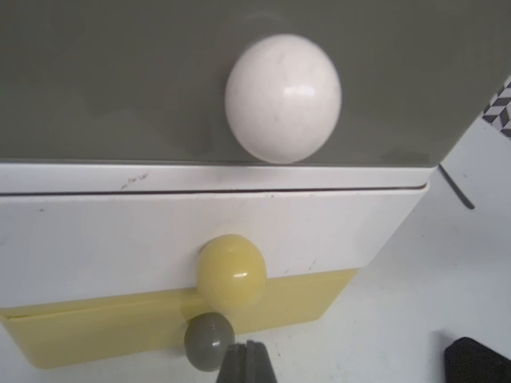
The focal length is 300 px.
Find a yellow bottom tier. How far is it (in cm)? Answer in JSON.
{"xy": [62, 334], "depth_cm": 15.2}
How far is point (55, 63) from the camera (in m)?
0.07
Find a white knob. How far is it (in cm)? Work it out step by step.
Pixel: (282, 93)
Edge pixels: (225, 98), (341, 98)
Apparent size = 341 - 225 = 116 px
Actual size ≈ 3.0 cm
Depth = focal length · actual size / apparent size = 300 · 3.0 / 116 = 7.8 cm
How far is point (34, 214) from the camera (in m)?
0.10
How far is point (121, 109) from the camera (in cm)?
8.4
